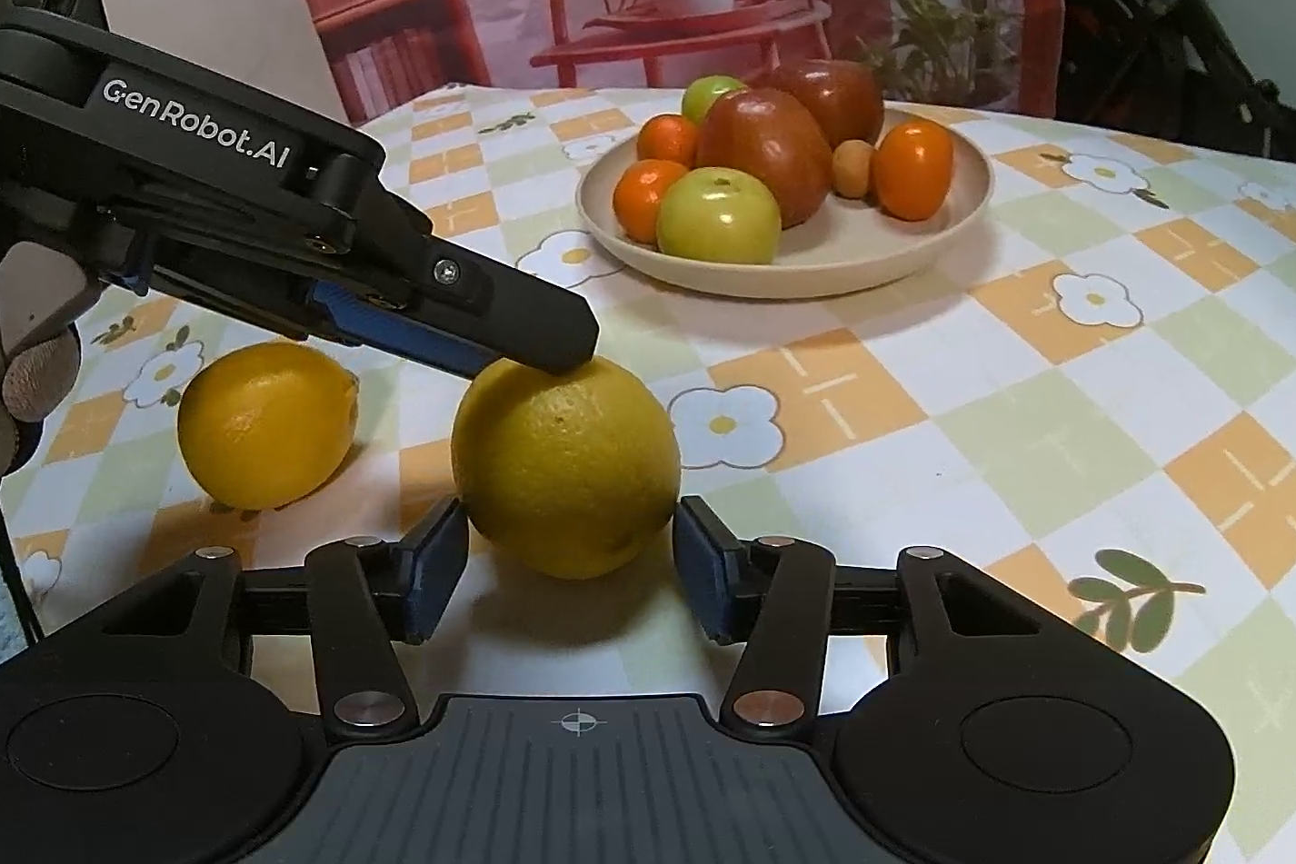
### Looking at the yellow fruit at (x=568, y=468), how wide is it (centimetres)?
4.8 centimetres

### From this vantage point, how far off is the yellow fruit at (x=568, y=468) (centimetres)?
12.7 centimetres

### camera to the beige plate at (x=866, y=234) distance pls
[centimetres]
27.1 centimetres

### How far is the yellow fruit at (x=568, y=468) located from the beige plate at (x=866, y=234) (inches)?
8.1 inches

